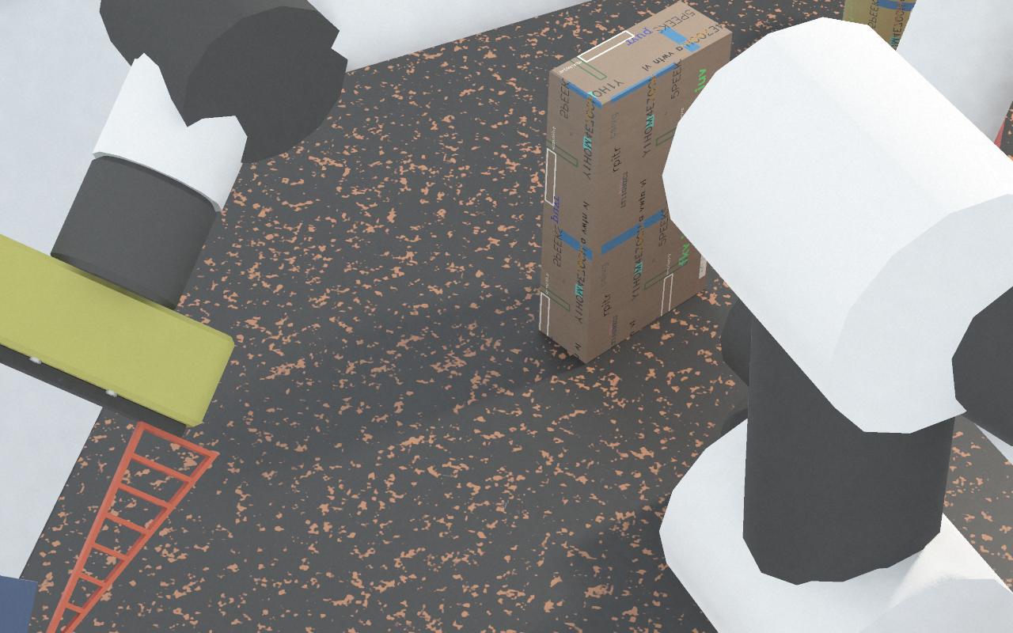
Measured from the camera, is the box at x=618, y=180 farther than point x=214, y=132?

yes

Measured from the camera, is point x=859, y=58 farther than point x=540, y=262?

no

Measured from the camera, is point x=1010, y=151 farther than point x=73, y=621?

yes

Measured from the camera, is point x=976, y=115 farther than point x=16, y=119?

no

How far does point x=976, y=115 sit from point x=859, y=58?

23.8 cm

